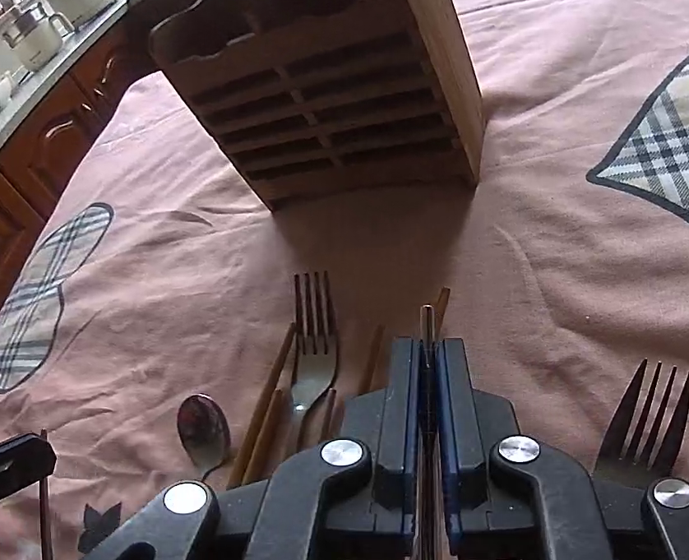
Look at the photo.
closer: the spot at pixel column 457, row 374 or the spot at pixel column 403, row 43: spot at pixel column 457, row 374
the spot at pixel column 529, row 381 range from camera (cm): 18
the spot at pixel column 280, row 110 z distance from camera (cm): 25
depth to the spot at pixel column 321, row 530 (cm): 7
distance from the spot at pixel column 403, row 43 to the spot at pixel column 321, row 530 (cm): 19
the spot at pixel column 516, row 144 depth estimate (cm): 26
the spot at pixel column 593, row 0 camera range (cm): 31
